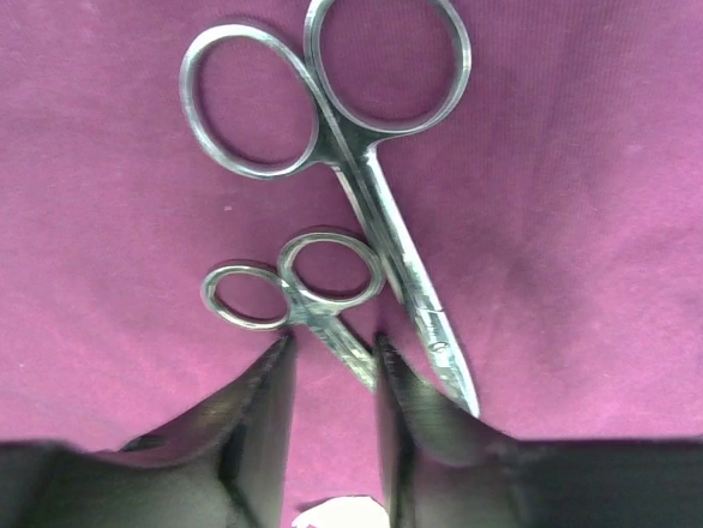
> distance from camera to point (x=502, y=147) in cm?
9.5 centimetres
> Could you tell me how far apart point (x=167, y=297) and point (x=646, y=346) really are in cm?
14.3 centimetres
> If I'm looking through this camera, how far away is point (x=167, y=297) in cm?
13.4 centimetres
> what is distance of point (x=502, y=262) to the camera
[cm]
11.8 centimetres
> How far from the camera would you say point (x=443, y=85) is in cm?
8.7 centimetres
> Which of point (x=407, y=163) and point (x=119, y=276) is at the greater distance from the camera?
point (x=119, y=276)
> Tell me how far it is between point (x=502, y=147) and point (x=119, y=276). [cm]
10.4 centimetres
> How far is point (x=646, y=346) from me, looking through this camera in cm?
13.8 centimetres
